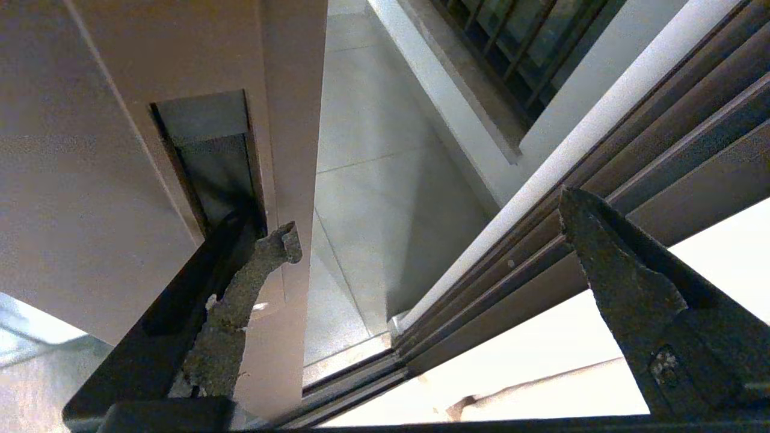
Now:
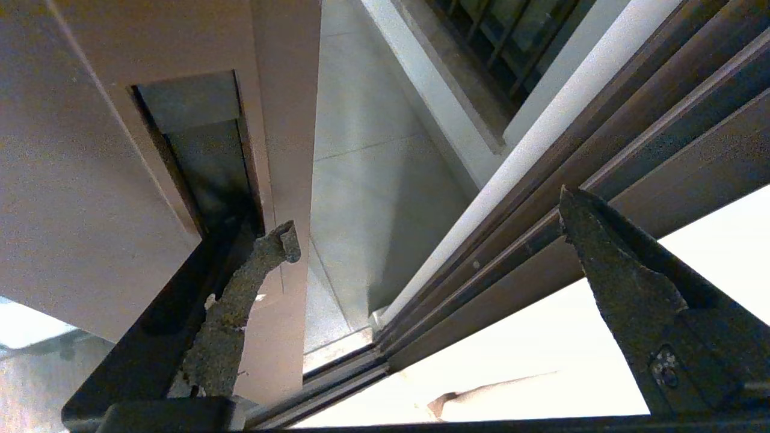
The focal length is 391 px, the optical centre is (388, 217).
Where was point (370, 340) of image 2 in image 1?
[389, 345]
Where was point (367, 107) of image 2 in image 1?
[384, 118]
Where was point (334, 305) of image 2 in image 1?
[354, 310]
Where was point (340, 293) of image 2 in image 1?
[359, 299]
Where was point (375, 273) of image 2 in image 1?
[394, 279]
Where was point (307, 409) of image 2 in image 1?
[327, 413]
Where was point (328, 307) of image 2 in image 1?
[348, 312]
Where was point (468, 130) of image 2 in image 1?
[484, 141]
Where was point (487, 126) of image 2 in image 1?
[504, 137]
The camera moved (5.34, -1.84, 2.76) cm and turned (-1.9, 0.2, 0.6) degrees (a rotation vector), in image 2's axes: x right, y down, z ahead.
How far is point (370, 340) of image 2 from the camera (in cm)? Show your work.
In image 1: (389, 345)
Lens distortion: small
Without the rotation = (389, 345) rotated by (1.9, -0.2, -0.6) degrees = (389, 331)
Shift in x = 389 - 370 = 19 px
Pixels from centre = 389 - 388 = 1 px
Depth = (focal length · move right - pixels from centre · move ahead) / shift = (391 · 5.34 - 1 · 2.76) / 19 = (2087.94 - 2.76) / 19 = 2085.18 / 19 = 109.7 cm
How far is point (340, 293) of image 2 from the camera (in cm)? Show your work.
In image 1: (359, 299)
Lens distortion: small
Without the rotation = (359, 299) rotated by (1.9, -0.2, -0.6) degrees = (359, 286)
Shift in x = 359 - 340 = 19 px
Pixels from centre = 359 - 388 = -29 px
Depth = (focal length · move right - pixels from centre · move ahead) / shift = (391 · 5.34 - (-29) · 2.76) / 19 = (2087.94 - (-80.04)) / 19 = 2167.98 / 19 = 114.1 cm
